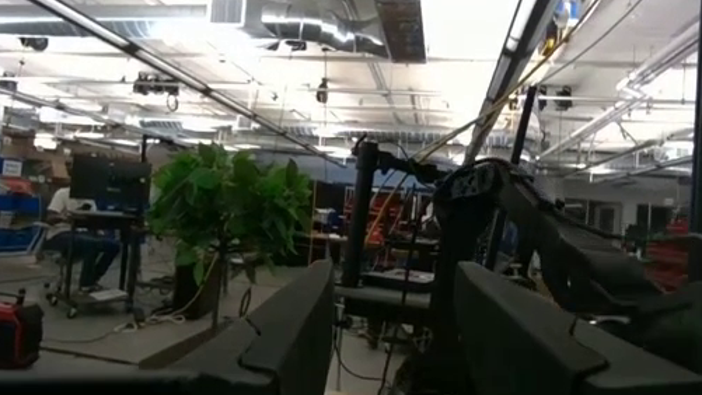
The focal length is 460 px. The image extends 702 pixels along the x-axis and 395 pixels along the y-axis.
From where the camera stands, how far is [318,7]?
3722 mm

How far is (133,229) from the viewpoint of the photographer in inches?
177.41

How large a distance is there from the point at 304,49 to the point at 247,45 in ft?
1.800

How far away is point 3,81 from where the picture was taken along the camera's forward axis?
5505mm

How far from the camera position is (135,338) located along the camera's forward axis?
3573 mm

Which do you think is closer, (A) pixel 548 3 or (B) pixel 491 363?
(B) pixel 491 363

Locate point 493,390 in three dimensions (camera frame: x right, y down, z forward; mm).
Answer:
(26, 36, 83)

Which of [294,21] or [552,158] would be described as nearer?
[294,21]

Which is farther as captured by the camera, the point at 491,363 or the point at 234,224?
the point at 234,224

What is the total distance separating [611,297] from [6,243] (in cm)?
618.0

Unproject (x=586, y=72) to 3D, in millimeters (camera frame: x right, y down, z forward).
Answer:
(2301, -1225, 4385)

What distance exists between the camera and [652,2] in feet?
10.958

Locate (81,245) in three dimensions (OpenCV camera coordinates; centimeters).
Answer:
(-257.8, 46.4, 434.2)

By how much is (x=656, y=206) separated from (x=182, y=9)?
528.2 centimetres

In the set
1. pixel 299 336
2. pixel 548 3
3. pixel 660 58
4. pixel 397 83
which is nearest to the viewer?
pixel 299 336

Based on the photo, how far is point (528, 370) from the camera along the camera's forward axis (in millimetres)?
71

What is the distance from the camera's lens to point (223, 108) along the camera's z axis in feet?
18.780

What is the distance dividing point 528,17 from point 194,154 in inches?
92.26

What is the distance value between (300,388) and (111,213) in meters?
4.865

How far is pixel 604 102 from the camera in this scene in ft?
15.630

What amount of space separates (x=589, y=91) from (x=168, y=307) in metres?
4.781

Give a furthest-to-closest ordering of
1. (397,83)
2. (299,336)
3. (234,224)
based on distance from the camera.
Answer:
(397,83)
(234,224)
(299,336)

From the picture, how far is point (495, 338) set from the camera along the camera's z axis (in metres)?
0.082
